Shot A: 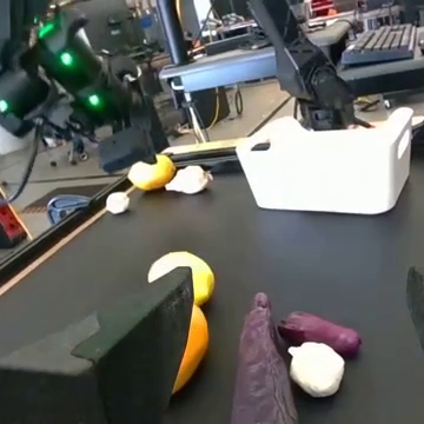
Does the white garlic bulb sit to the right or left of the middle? Right.
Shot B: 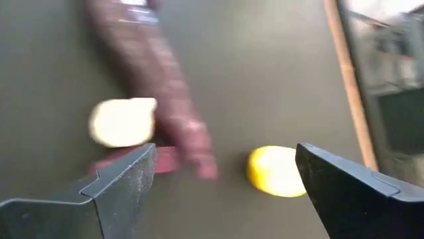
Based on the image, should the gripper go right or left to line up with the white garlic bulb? Left.
